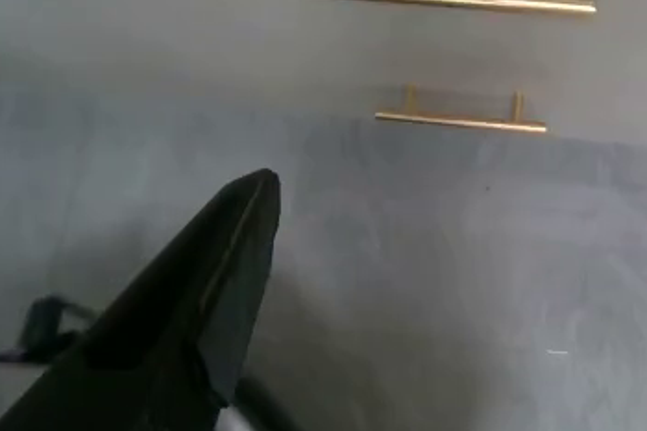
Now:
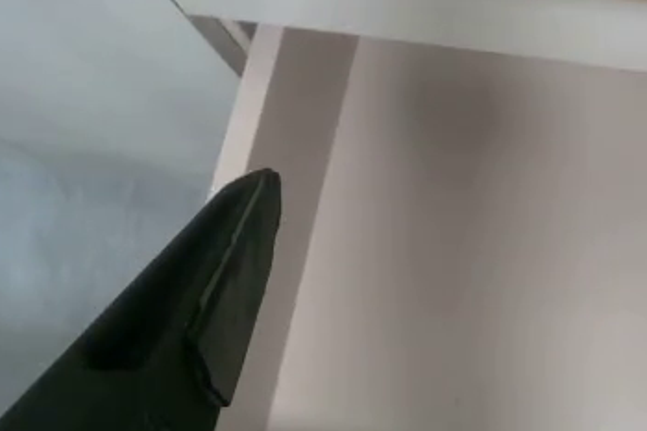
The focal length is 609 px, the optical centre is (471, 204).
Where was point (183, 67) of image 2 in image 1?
out of view
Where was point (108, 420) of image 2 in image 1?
on the gripper
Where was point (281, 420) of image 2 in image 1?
hidden
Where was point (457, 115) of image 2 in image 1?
out of view
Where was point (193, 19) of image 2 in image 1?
out of view
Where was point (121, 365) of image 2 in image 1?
on the gripper
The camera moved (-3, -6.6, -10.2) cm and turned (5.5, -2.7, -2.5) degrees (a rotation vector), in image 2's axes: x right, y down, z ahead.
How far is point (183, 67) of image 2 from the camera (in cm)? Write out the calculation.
Match in image 1: out of view, so can't triangulate
Estimated depth ≈ 35.5 cm
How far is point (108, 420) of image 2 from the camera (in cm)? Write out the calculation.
Match in image 1: it moves with the camera, so can't triangulate
Estimated depth ≈ 7.0 cm
